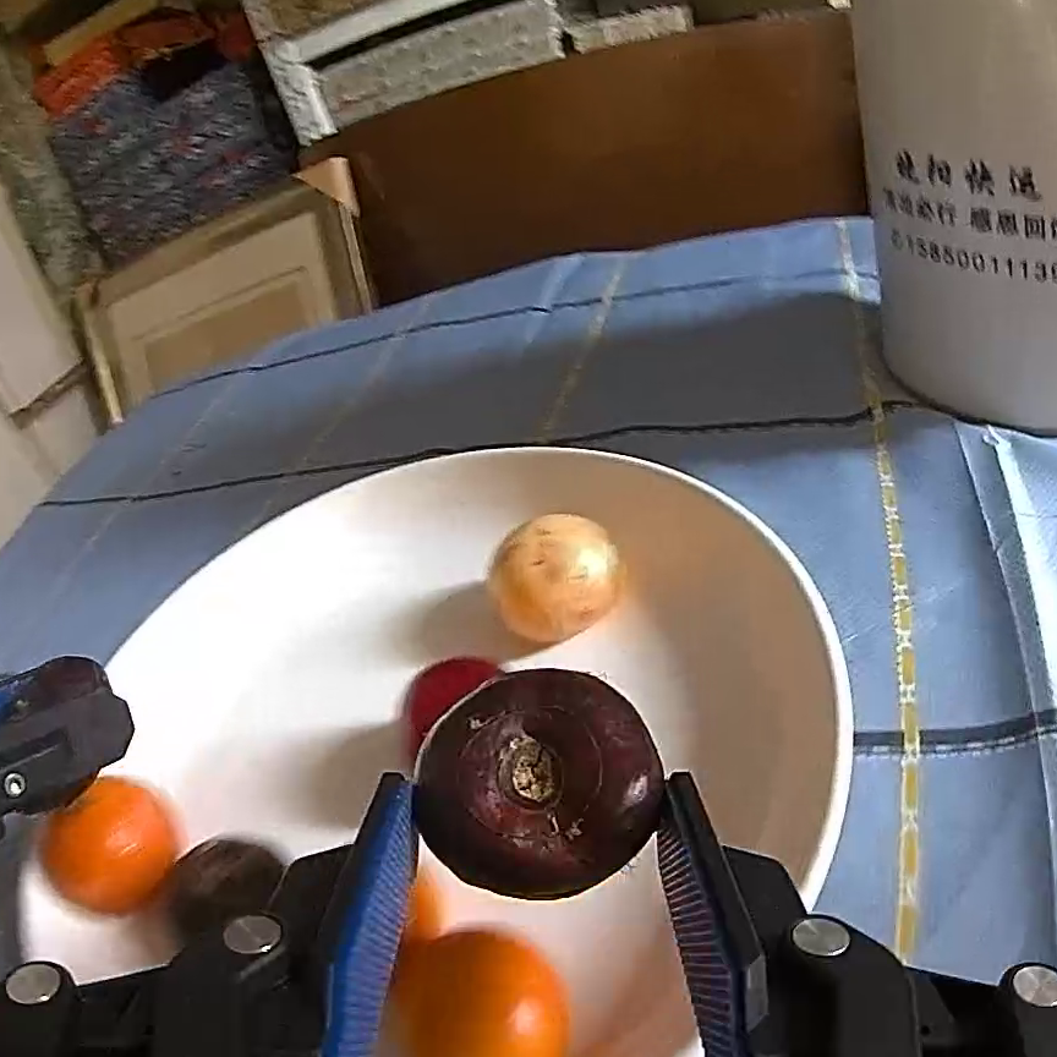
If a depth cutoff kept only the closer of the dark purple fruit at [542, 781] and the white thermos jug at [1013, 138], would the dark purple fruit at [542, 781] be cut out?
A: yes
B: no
B
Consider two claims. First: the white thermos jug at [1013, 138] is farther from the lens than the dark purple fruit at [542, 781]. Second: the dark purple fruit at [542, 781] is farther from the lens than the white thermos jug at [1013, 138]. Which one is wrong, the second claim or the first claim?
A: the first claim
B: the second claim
B
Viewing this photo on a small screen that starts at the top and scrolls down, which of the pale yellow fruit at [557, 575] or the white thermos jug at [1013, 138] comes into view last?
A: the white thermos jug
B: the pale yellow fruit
B
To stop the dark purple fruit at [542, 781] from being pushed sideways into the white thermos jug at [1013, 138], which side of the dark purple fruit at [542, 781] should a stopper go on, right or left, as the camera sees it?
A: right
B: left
A
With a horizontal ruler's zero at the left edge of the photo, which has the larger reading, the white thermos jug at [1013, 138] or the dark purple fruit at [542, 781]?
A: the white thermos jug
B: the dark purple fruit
A
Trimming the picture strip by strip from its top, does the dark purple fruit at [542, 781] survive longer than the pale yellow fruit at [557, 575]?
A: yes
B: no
A
